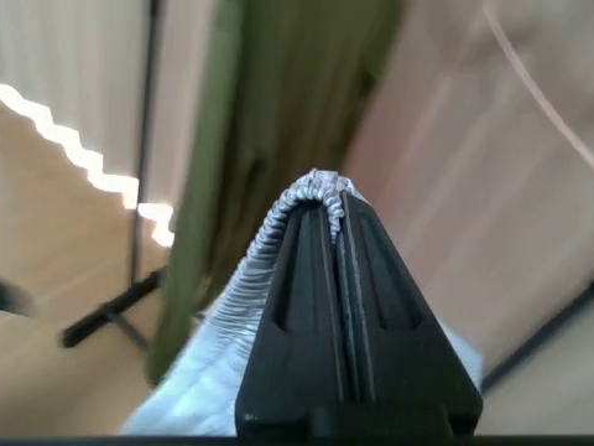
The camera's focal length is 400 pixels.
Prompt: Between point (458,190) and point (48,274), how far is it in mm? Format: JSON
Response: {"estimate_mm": 1038}

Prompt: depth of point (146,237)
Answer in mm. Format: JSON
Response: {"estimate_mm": 1246}

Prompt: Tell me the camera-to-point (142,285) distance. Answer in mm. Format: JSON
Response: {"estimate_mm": 1123}

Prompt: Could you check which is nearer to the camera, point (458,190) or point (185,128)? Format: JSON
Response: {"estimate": "point (458,190)"}

